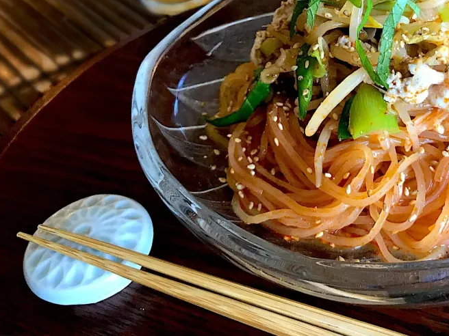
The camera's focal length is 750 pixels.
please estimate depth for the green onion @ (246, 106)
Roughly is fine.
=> ~31 cm
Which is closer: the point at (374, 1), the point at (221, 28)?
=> the point at (374, 1)
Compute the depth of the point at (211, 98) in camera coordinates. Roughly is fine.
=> ~35 cm
